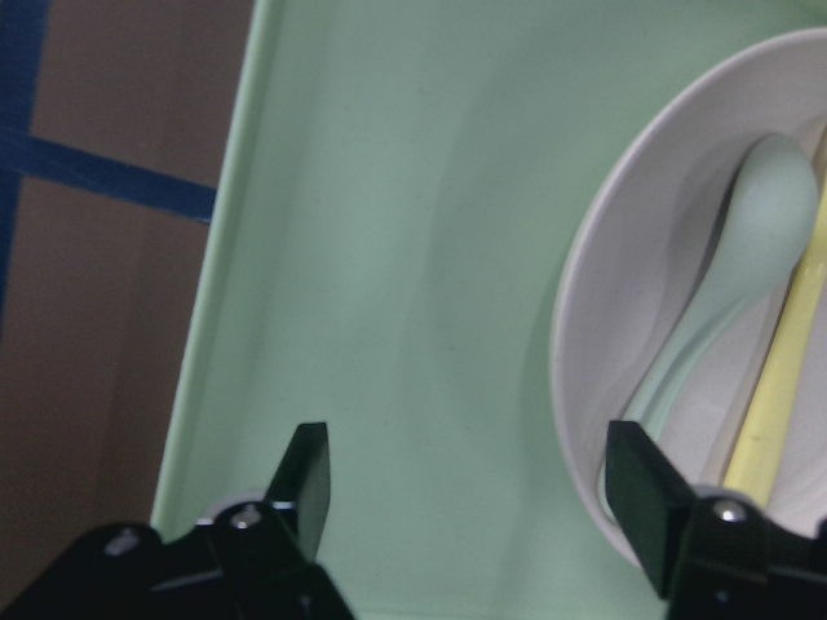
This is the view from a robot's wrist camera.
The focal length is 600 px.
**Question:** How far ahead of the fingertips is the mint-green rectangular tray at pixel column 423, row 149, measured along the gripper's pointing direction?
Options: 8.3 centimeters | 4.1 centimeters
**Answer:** 4.1 centimeters

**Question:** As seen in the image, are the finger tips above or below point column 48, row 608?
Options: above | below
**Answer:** above

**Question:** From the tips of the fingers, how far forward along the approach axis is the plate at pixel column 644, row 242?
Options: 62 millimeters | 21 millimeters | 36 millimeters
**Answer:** 62 millimeters

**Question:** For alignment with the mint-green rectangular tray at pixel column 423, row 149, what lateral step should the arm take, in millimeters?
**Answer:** 13 millimeters to the left

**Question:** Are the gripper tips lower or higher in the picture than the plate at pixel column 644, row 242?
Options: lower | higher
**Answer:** lower

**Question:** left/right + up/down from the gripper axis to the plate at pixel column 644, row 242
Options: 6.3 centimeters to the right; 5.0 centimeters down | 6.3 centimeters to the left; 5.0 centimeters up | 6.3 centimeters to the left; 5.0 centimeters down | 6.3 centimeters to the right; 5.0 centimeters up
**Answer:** 6.3 centimeters to the right; 5.0 centimeters up

